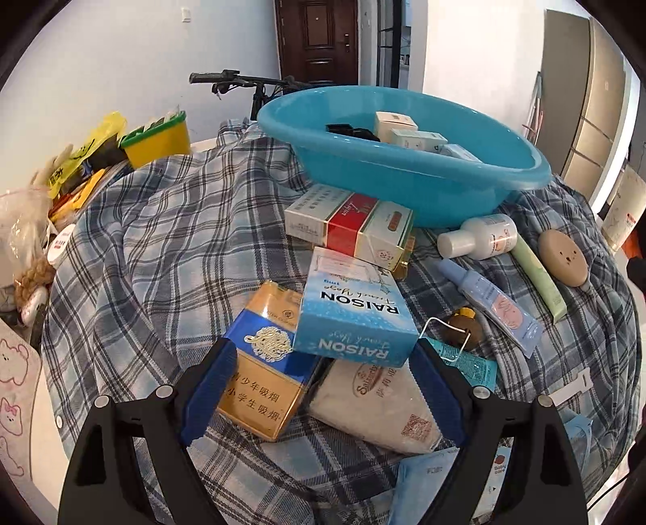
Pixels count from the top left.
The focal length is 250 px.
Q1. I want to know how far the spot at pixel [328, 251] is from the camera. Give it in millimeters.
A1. about 170 millimeters

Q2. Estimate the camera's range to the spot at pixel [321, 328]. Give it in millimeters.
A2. about 101 millimeters

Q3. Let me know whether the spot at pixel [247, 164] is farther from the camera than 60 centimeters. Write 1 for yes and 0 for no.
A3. 0

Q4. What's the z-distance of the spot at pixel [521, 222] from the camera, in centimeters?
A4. about 22.5 centimeters

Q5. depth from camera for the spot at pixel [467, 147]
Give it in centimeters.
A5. about 30.1 centimeters

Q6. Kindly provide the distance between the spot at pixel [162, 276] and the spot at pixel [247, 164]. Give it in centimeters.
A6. about 17.7 centimeters

